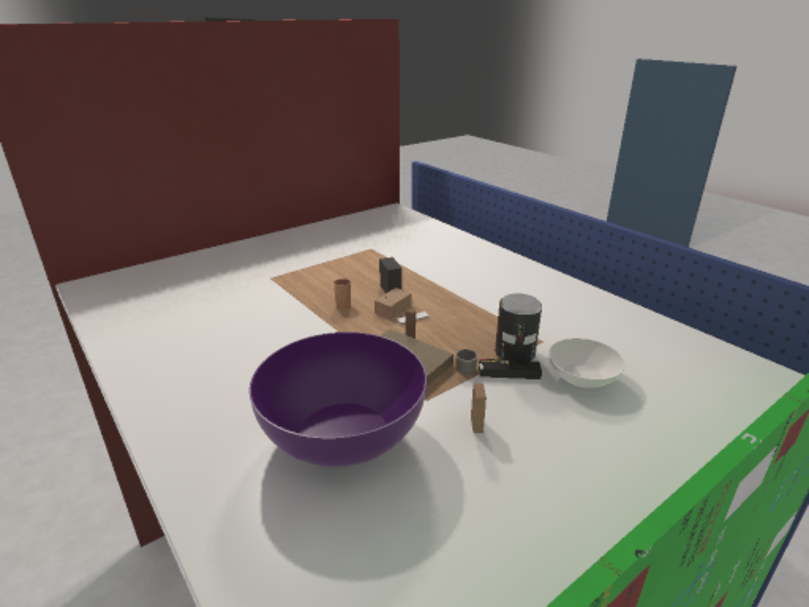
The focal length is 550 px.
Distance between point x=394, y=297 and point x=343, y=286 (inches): 4
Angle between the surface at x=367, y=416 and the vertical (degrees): 89
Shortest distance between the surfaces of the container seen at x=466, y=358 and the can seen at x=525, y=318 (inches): 2
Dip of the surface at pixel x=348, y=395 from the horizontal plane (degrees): 37
